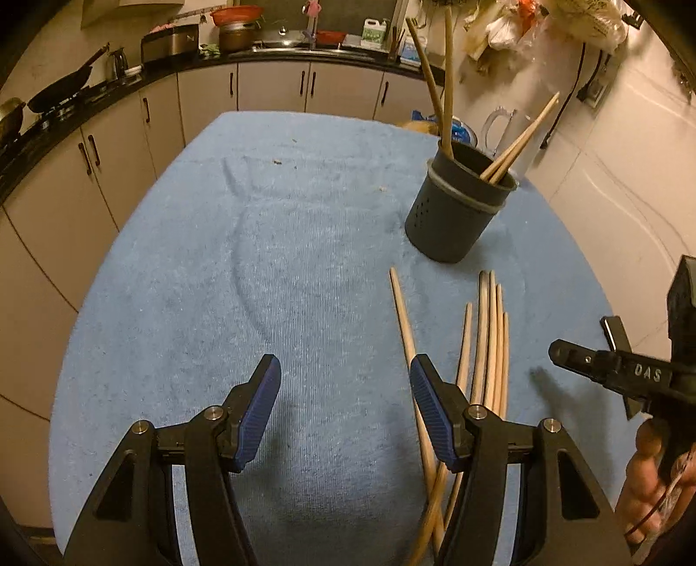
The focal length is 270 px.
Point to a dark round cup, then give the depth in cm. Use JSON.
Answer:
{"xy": [461, 205], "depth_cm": 20.5}

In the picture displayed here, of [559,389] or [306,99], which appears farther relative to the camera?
[306,99]

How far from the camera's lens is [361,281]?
0.23m

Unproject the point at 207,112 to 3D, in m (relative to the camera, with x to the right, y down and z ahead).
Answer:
(-0.768, -0.990, 1.103)

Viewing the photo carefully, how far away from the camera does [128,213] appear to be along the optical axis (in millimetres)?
859

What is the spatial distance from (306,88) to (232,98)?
40.1 cm

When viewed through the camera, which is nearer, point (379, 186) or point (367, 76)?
point (379, 186)

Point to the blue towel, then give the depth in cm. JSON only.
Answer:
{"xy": [261, 283], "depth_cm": 21.5}

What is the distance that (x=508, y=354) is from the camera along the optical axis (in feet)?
0.67

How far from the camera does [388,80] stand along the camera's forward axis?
3.514 ft

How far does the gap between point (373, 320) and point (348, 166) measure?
0.786 ft

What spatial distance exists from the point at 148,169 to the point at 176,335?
4.235 feet

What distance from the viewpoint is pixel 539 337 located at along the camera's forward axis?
0.779 ft

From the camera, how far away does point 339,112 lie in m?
1.20

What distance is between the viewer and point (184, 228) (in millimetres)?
236

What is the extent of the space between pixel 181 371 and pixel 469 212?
0.862 feet

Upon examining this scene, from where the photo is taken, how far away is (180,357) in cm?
16.5

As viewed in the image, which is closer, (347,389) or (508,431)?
(508,431)

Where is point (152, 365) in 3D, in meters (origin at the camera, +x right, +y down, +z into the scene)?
(-0.143, 0.057, 0.156)
